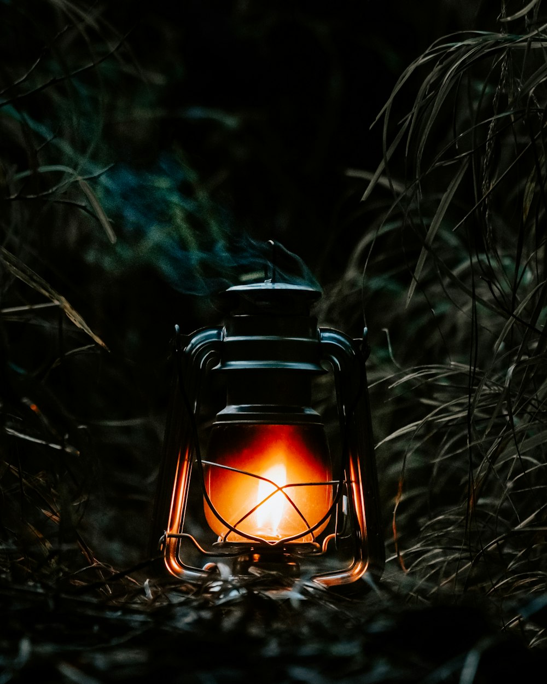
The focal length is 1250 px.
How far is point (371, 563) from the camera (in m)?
0.92
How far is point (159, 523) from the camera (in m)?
0.93
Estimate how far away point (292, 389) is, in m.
0.94
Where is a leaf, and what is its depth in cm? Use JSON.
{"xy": [436, 226], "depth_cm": 85.7}
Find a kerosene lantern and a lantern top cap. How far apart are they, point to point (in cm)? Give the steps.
Kerosene lantern: pixel (269, 446), depth: about 91.2 cm
Lantern top cap: pixel (268, 298), depth: about 93.1 cm
Gap across the image: about 10.9 cm
Depth gap = 93.1 - 91.2 = 1.9 cm
Total distance = sqrt(gap across the image^2 + depth gap^2) = sqrt(10.9^2 + 1.9^2) = 11.1 cm
